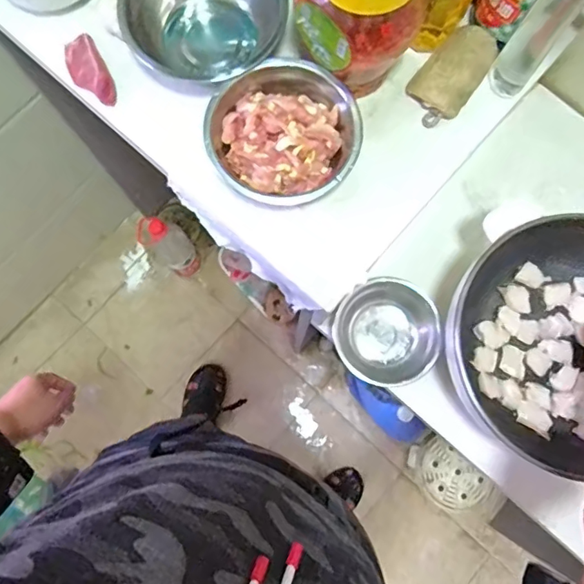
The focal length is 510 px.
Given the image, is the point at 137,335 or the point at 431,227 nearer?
the point at 431,227

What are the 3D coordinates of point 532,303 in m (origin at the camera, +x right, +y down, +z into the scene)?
(0.285, 0.014, 0.606)

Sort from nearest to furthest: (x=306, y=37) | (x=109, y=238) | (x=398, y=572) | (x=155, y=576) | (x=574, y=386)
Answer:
1. (x=155, y=576)
2. (x=306, y=37)
3. (x=574, y=386)
4. (x=398, y=572)
5. (x=109, y=238)

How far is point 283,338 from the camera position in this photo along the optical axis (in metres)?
1.33

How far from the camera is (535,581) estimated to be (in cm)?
42.0

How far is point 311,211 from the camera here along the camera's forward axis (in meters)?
0.54

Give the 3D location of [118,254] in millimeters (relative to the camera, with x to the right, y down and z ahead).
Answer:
(-466, -100, 1375)

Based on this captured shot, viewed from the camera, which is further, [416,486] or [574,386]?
[416,486]

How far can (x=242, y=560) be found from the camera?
29.8cm

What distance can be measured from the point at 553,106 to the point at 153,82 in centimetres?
53.0

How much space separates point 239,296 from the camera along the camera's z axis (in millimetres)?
1334

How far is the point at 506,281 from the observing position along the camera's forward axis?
0.61m

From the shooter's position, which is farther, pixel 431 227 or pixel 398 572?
pixel 398 572

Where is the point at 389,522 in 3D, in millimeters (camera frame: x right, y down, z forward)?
(236, 560, 1239)

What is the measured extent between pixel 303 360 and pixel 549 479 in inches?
30.59

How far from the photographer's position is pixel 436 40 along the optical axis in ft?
1.75

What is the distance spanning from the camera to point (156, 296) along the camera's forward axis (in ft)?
4.41

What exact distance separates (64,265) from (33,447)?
453mm

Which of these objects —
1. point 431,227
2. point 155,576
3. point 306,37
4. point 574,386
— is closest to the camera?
point 155,576

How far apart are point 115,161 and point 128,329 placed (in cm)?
43.2

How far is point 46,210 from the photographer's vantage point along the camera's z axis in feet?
3.61

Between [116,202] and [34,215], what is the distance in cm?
24.4

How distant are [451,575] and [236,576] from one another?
3.654ft
